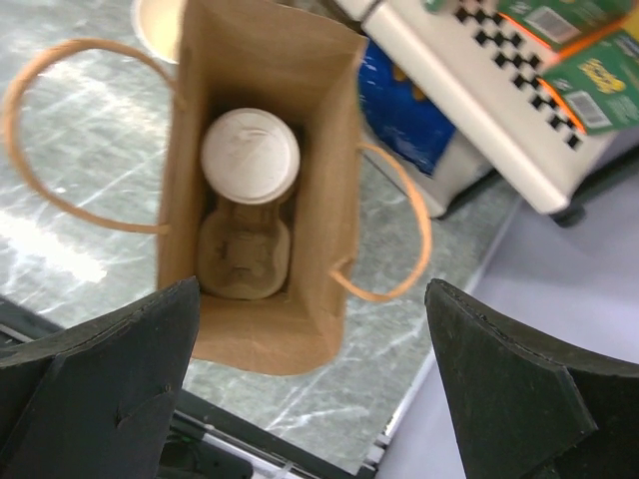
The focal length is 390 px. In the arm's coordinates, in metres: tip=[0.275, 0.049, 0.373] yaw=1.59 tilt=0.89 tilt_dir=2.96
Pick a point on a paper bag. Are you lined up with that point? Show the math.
Paper bag: at (256, 54)
Spot straight below the gripper: (257, 249)
Offset right in the picture ≈ -0.013 m
Offset up in the picture ≈ 0.154 m
Picture right, in the arm's axes = (cos(yaw), sin(yaw)) = (cos(1.59), sin(1.59)) = (-0.019, 1.000)
Picture up, in the arm's axes = (-sin(yaw), cos(yaw)) = (-1.000, -0.019)
Move = offset right × picture right + offset up × picture up = -0.013 × (-0.019, 1.000) + 0.154 × (-1.000, -0.019) = (-0.154, -0.016) m
Target = tip + move = (0.275, 0.049) + (-0.154, -0.016) = (0.121, 0.033) m
Distance to move = √((-0.154)² + (-0.016)²) = 0.155 m
Lined up (within 0.02 m)? 0.155 ≥ 0.02, so no
